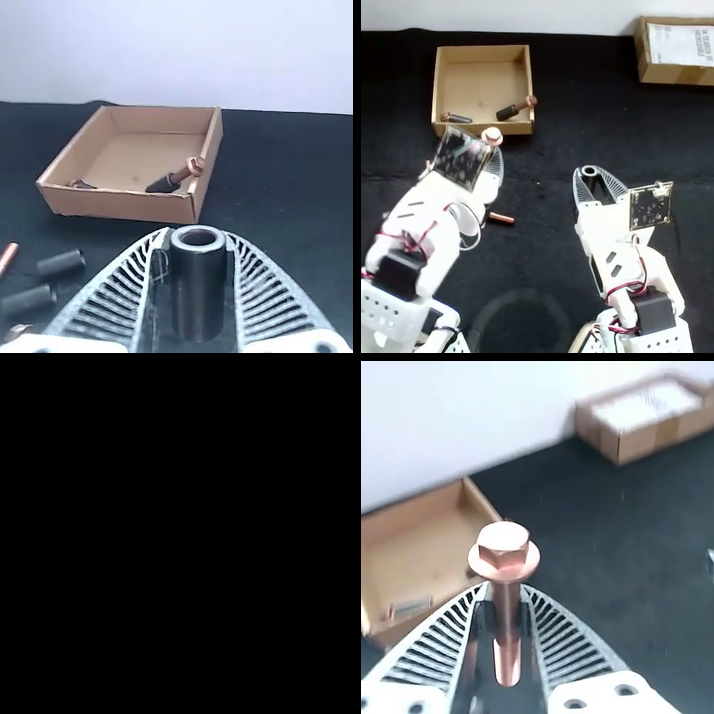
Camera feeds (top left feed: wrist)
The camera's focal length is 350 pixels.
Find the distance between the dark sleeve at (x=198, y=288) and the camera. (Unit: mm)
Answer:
Estimated at 116 millimetres.
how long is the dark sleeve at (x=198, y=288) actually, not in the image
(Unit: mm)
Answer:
Approximately 42 millimetres.
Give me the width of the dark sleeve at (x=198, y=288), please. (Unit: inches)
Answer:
Around 0.7 inches, I'd say.
